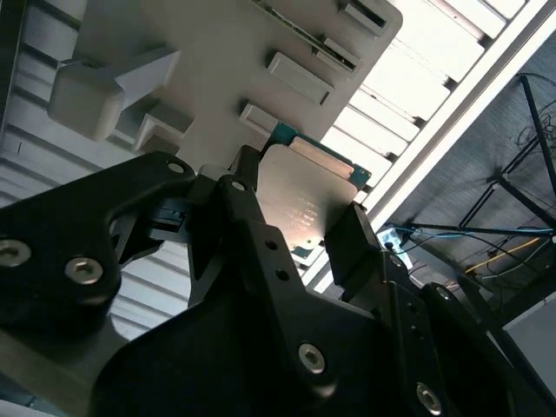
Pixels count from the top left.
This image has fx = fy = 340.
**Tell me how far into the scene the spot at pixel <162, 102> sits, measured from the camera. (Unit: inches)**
12in

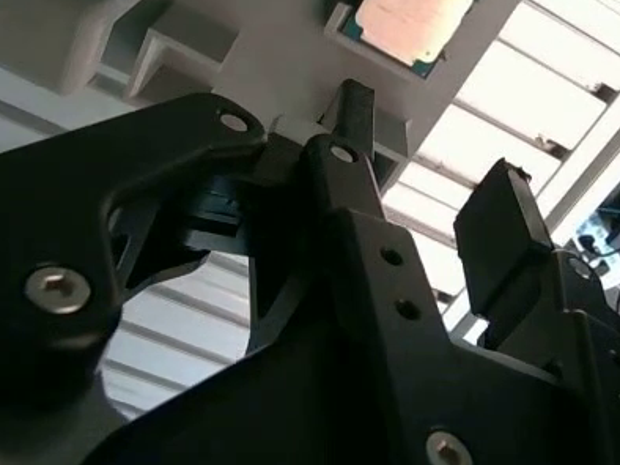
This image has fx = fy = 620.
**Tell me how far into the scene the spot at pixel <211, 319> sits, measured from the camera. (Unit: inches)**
16in

